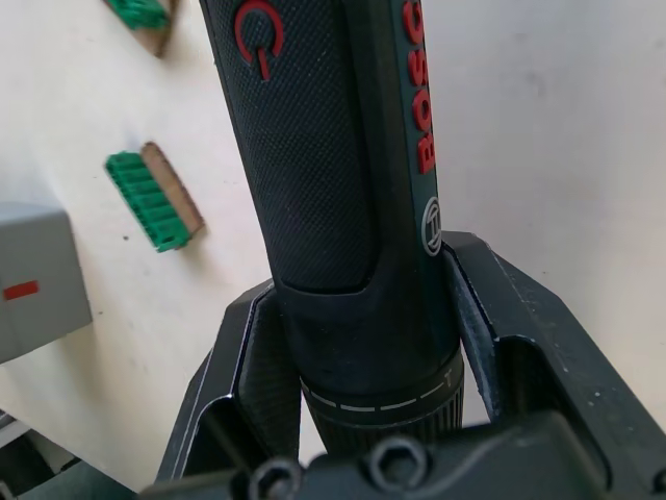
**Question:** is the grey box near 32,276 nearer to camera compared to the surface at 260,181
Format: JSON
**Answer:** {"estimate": false}

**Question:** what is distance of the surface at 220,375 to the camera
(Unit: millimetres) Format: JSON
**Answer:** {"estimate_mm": 65}

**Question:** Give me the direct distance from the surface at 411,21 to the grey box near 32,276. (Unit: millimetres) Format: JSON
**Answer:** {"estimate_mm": 252}

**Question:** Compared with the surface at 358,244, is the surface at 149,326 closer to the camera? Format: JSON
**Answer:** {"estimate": false}

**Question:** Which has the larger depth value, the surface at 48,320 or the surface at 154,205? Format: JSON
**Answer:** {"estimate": "surface at 48,320"}

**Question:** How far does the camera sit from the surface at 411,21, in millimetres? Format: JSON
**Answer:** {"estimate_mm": 61}

